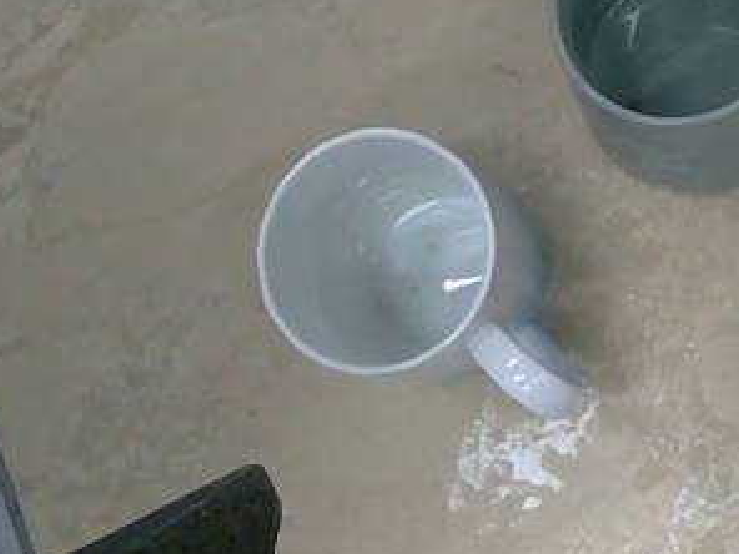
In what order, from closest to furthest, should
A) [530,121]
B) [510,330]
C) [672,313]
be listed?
[510,330], [672,313], [530,121]

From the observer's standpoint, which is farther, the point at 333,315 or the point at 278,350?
the point at 278,350

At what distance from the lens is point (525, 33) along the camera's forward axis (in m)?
0.468

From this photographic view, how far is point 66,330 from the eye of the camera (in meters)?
0.538

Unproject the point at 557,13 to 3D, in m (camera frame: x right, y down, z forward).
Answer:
(0.066, -0.092, 0.374)

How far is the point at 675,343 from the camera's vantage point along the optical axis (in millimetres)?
425

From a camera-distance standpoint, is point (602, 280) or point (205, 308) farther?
point (205, 308)

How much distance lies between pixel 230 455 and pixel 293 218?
0.447 ft

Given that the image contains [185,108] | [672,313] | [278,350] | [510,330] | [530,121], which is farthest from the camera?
[185,108]

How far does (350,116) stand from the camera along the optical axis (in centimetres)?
49.6

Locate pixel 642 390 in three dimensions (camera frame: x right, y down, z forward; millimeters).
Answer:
(111, 46, 428)

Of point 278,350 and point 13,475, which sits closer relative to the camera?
point 278,350

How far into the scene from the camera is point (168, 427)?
1.676ft

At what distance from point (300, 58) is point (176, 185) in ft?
0.266

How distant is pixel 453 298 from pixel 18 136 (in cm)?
23.1

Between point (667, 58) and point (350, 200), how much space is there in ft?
0.468

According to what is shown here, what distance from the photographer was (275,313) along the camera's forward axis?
1.299 ft

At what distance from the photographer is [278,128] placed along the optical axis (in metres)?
0.509

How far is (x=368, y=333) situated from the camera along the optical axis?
1.442ft

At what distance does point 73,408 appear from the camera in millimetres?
531

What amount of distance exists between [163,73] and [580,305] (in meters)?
0.226

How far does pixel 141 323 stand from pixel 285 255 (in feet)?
0.450

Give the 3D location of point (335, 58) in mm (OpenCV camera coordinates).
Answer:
(-13, -98, 502)
